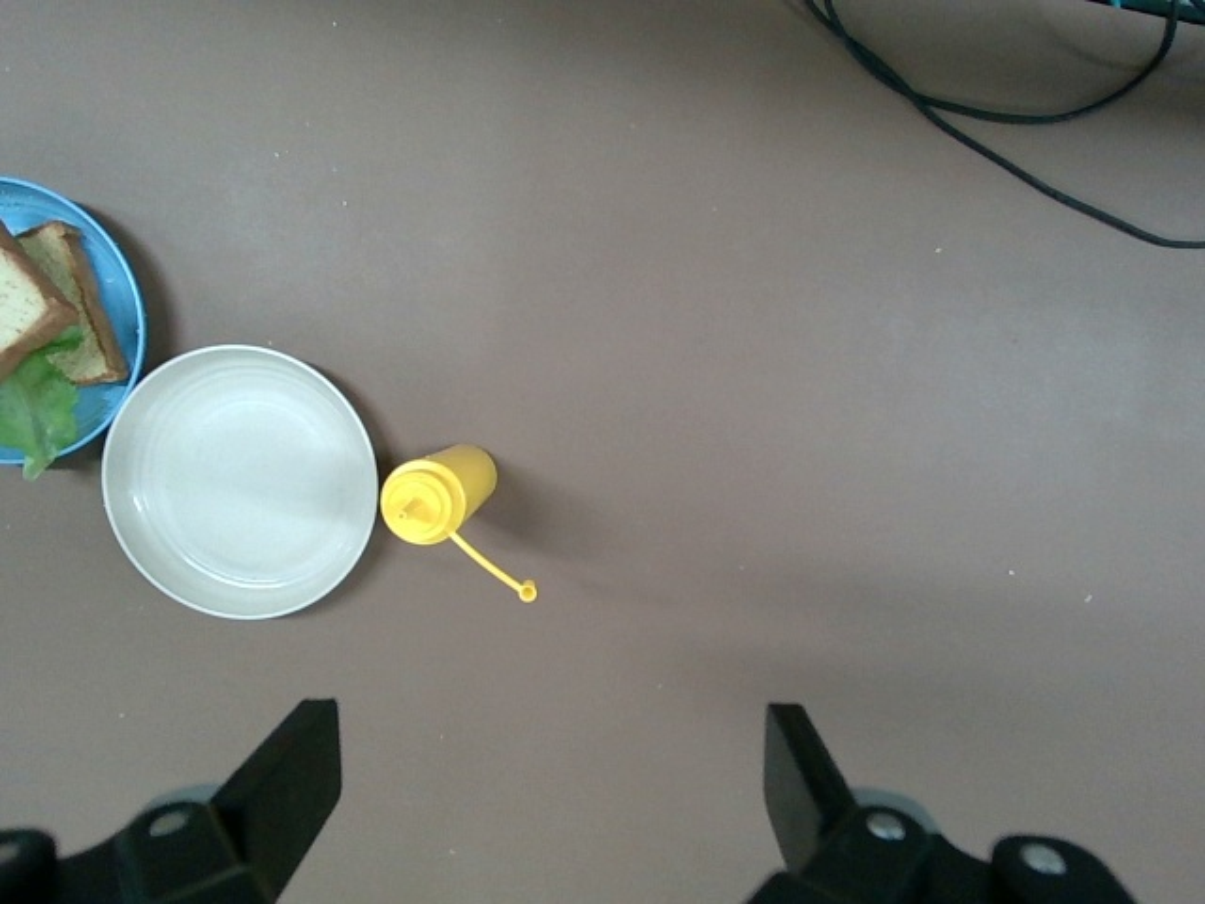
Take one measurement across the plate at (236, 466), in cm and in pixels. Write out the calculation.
Actual size ≈ 19.8 cm
Edges: (240, 345), (240, 618)
Apparent size = 618 - 345 = 273 px
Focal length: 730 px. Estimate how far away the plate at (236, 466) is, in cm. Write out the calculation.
Distance = focal length * actual size / apparent size = 730 * 19.8 / 273 = 52.9 cm
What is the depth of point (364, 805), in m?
0.569
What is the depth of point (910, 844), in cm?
10.0
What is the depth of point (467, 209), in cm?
52.0
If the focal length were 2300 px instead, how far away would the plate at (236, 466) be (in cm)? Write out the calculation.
Distance = focal length * actual size / apparent size = 2300 * 19.8 / 273 = 166.8 cm
